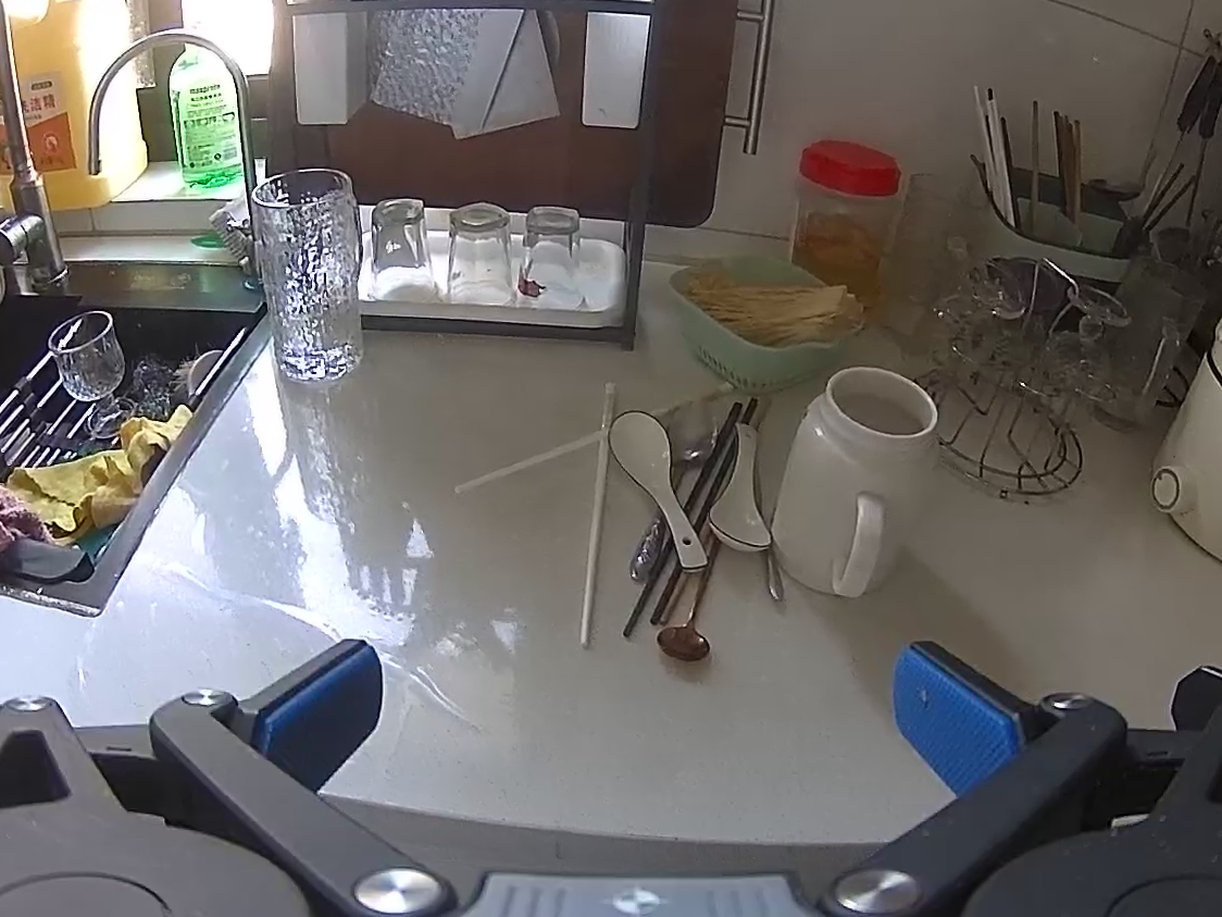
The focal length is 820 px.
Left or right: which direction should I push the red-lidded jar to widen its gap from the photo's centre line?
right
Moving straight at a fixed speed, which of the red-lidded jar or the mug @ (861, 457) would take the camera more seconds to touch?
the red-lidded jar
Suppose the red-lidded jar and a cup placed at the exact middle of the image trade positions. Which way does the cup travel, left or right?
right
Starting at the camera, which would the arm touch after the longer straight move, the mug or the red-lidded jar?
the red-lidded jar
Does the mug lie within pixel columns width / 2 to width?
yes
